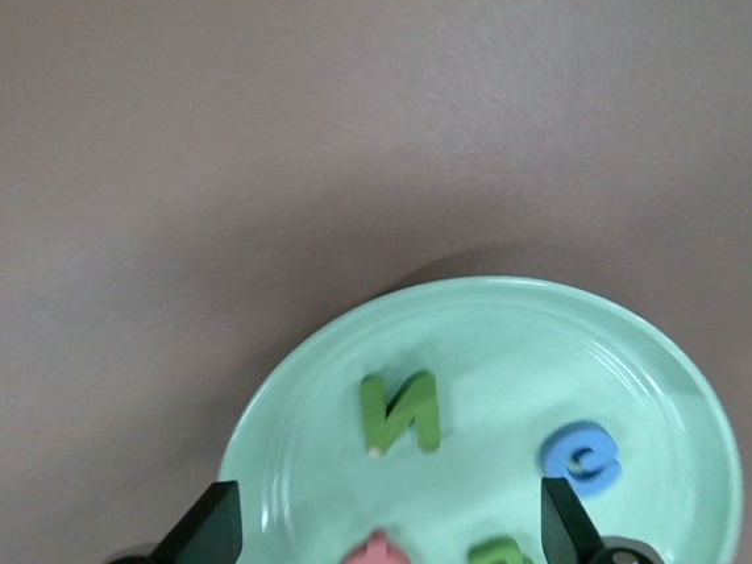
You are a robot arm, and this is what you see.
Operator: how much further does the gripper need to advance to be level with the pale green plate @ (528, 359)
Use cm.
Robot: 3.9 centimeters
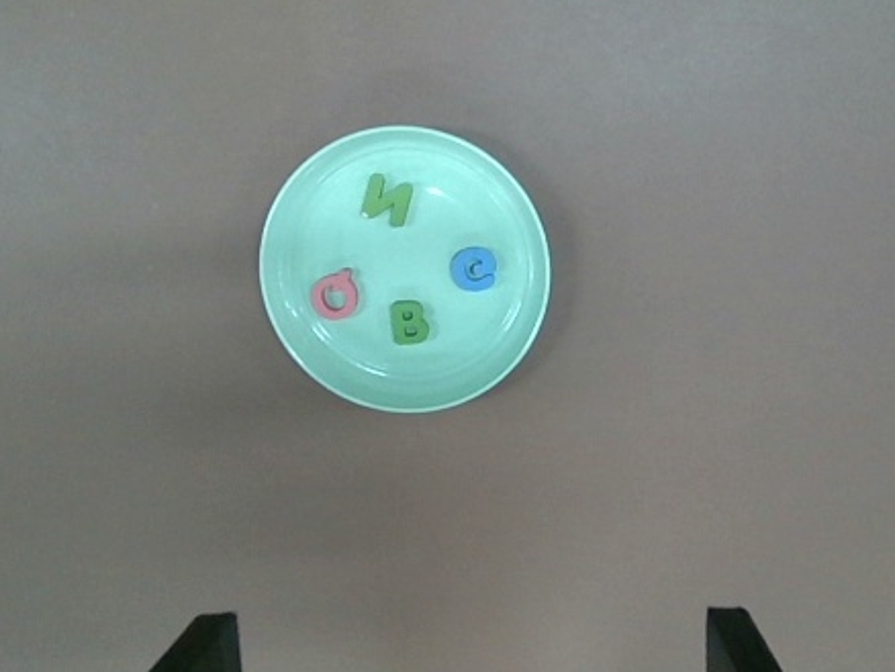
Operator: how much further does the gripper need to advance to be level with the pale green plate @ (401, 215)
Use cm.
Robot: 40.1 centimeters
